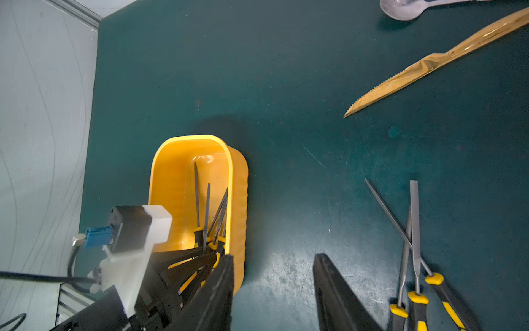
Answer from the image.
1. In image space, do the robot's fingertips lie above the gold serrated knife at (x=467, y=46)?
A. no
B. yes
A
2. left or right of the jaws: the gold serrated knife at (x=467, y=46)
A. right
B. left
A
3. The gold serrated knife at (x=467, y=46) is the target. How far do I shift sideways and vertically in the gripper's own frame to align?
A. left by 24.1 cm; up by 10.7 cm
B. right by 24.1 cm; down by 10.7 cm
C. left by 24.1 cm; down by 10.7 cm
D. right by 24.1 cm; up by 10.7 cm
D
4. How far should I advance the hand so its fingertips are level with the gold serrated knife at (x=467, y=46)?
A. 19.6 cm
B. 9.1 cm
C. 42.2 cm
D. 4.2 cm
A
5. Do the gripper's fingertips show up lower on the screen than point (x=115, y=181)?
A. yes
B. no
A
